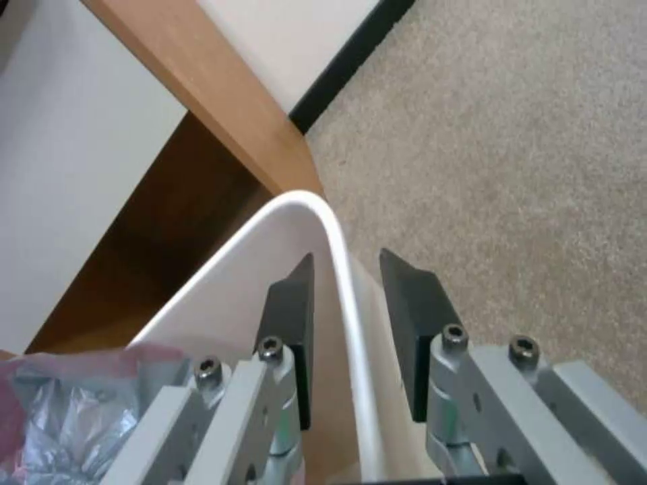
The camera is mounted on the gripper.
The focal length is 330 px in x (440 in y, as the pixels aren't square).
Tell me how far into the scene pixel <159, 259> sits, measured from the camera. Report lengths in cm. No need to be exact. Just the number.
78
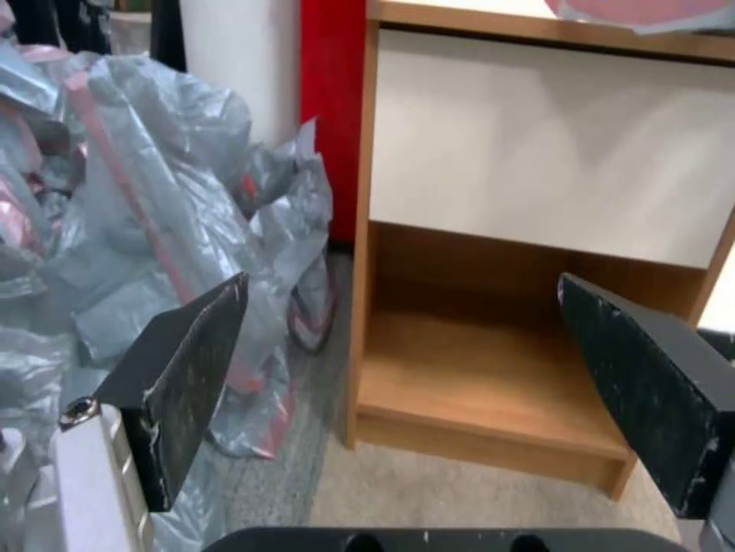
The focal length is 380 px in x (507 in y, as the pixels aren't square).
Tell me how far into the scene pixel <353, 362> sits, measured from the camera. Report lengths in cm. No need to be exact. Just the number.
50
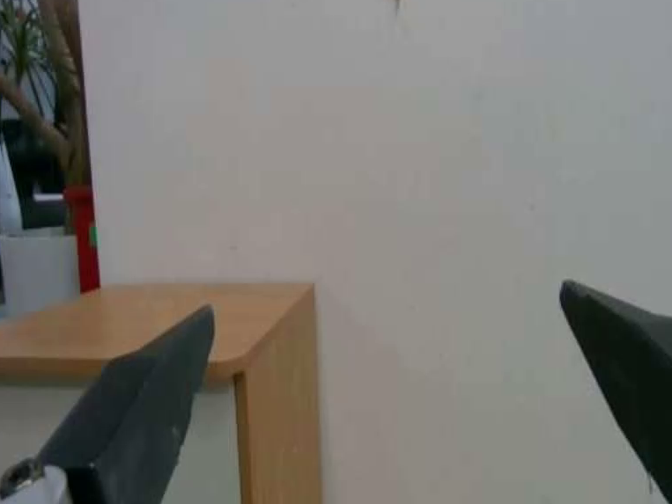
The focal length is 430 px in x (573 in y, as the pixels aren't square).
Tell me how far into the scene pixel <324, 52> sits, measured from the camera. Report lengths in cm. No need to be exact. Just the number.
72
